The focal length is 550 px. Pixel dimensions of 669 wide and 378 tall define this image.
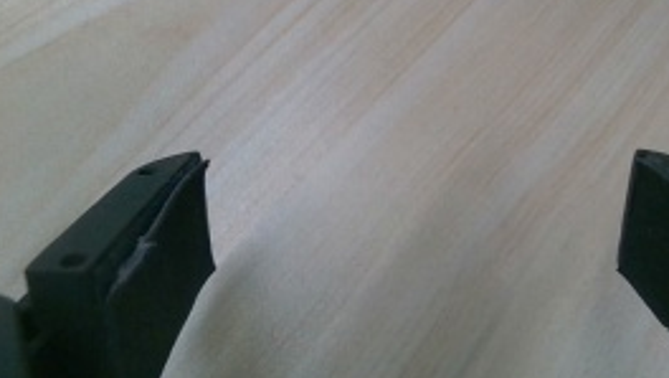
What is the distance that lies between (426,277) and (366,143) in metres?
0.035

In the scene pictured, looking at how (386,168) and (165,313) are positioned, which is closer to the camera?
(165,313)

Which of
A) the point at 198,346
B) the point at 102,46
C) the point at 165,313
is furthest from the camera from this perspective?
the point at 102,46

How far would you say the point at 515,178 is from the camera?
13.1 cm

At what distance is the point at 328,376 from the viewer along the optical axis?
112 mm

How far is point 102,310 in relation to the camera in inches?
2.62

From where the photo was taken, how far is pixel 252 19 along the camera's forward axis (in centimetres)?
14.3

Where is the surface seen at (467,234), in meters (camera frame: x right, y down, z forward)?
(0.030, 0.010, 0.125)

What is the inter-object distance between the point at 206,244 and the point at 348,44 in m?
0.065

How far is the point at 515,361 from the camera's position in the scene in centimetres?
11.6

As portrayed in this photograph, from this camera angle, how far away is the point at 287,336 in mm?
115

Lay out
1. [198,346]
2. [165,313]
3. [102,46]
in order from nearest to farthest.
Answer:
[165,313] → [198,346] → [102,46]

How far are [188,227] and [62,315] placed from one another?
25 mm

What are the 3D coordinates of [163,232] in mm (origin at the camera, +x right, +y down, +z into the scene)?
(-24, 6, 80)

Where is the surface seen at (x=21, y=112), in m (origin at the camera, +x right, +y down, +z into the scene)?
(-0.073, -0.018, 0.130)

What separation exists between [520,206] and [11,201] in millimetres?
114

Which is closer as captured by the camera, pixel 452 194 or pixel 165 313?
pixel 165 313

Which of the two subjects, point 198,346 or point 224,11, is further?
point 224,11

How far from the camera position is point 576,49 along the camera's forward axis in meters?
0.147

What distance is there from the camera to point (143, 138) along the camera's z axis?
129mm

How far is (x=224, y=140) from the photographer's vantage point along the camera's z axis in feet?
0.426

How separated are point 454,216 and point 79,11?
10.8 centimetres

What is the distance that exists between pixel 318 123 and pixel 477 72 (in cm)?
4.5
